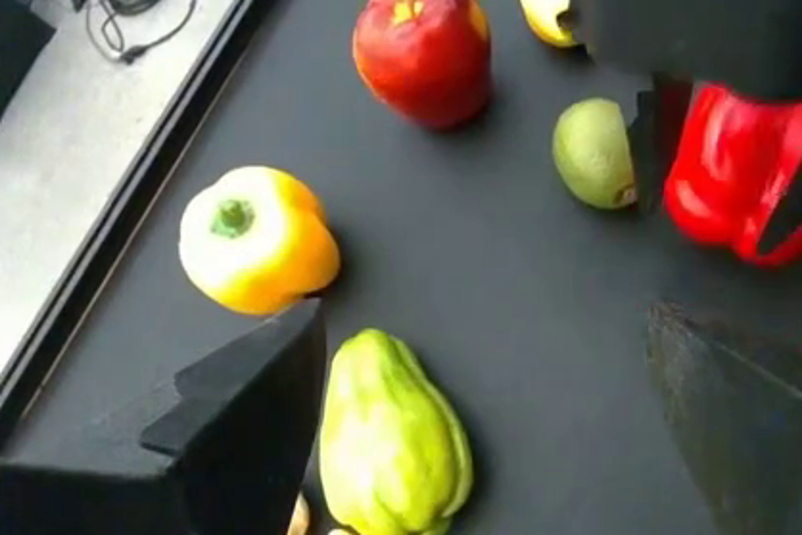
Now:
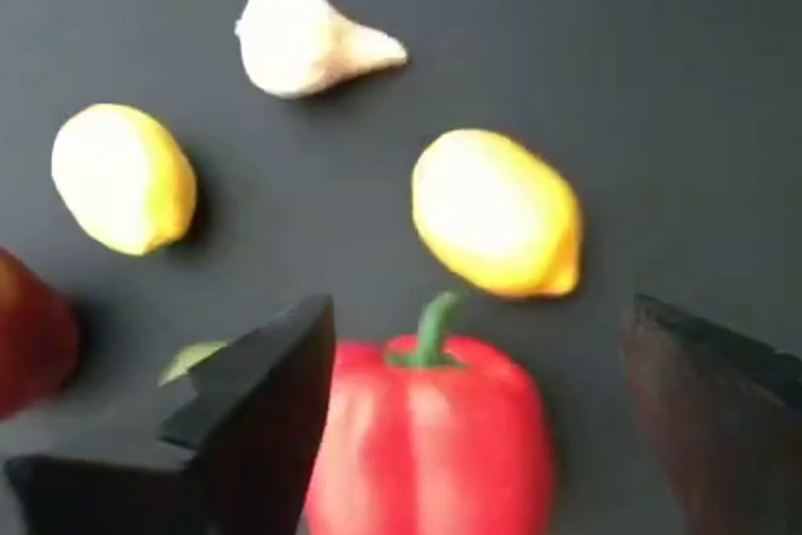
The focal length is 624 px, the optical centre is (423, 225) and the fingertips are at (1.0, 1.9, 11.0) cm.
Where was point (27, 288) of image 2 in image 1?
[487, 36]
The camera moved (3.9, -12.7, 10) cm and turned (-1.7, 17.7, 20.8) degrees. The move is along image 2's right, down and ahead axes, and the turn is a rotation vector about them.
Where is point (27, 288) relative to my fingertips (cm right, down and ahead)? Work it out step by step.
Match in image 1: (487, 36)
Lens distortion: small
Without the rotation = (487, 36) rotated by (1.7, -17.7, -20.8) degrees = (217, 34)
Parallax in y = 34 - 288 = -254 px
Pixels from centre = 34 - 225 = -191 px
Depth = (focal length * move down - pixels from centre * move ahead) / parallax = (624 * (-12.7) - (-191) * 10) / (-254) = (-7924.8 - (-1910)) / (-254) = -6014.8 / (-254) = 23.7 cm
Right of the camera ~ -15.2 cm
Down from the camera ~ 2.4 cm
Offset = (right, down, depth) - fingertips = (-15.2, 2.4, 23.7) - (1.0, 1.9, 11.0) = (-16.2, 0.5, 12.7) cm
If I closed now, would that point be between the fingertips? no
